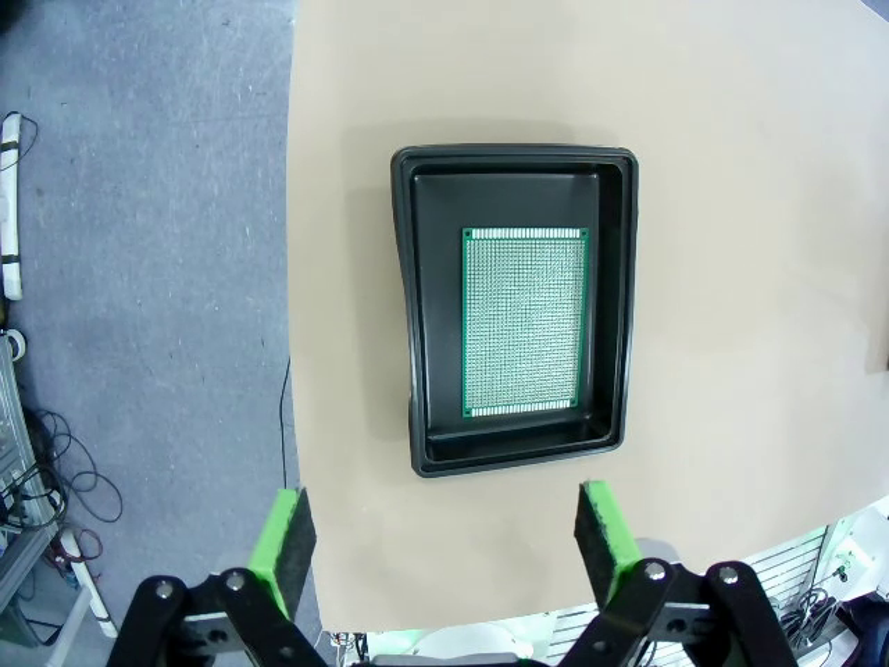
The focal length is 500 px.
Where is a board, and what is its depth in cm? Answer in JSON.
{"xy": [524, 323], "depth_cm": 30.7}
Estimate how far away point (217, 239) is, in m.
1.034
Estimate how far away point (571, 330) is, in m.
0.314
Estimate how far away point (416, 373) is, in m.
0.270
